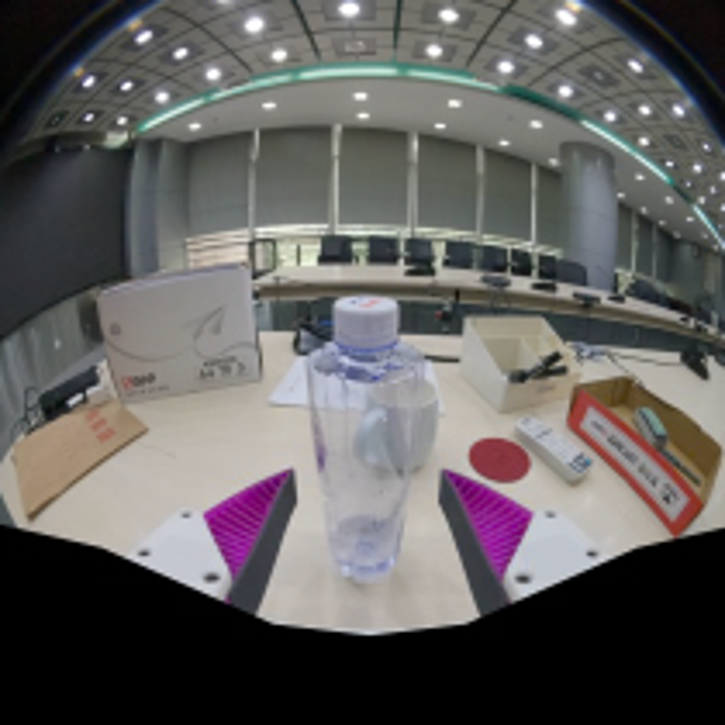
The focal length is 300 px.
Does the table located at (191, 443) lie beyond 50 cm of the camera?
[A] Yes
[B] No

B

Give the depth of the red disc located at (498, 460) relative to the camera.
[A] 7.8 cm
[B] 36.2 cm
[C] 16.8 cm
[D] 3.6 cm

B

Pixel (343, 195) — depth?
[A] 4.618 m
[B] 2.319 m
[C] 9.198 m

A

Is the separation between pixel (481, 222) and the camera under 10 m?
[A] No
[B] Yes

B

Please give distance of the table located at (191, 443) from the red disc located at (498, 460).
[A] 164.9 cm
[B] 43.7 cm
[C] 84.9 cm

B

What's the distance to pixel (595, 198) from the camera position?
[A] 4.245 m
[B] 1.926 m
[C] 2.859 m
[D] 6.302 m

C

